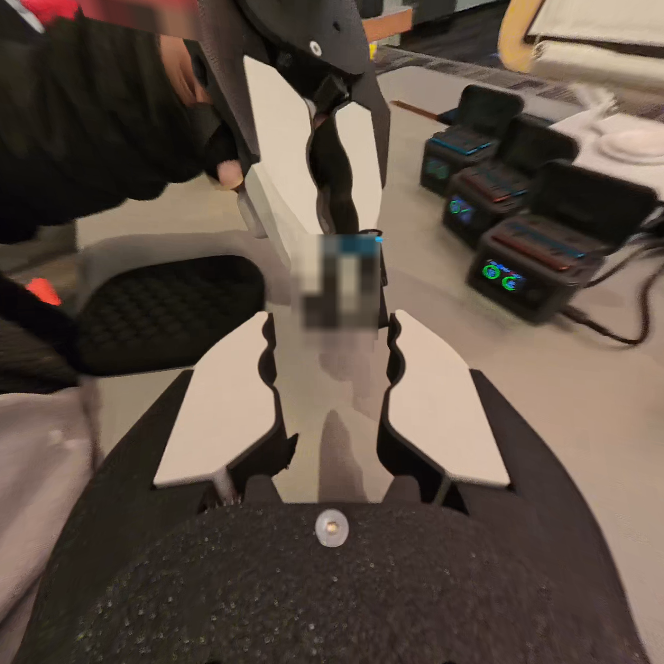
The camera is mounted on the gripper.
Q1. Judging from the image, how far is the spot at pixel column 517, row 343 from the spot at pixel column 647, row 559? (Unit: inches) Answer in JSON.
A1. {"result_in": 5.3}

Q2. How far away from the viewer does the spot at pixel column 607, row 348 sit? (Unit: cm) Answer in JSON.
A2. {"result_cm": 20.9}

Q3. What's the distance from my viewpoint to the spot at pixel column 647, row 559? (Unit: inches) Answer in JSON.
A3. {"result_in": 5.6}

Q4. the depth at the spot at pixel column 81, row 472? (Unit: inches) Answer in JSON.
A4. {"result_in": 7.3}

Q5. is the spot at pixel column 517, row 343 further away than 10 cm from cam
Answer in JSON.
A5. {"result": true}

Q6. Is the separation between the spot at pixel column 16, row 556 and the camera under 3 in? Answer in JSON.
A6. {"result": false}

